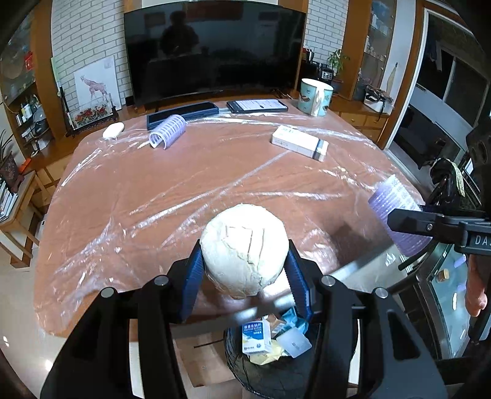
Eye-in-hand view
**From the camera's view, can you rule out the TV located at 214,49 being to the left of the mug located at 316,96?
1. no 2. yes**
1. no

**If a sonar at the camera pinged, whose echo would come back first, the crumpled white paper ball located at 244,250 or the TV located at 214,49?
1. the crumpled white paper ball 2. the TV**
1. the crumpled white paper ball

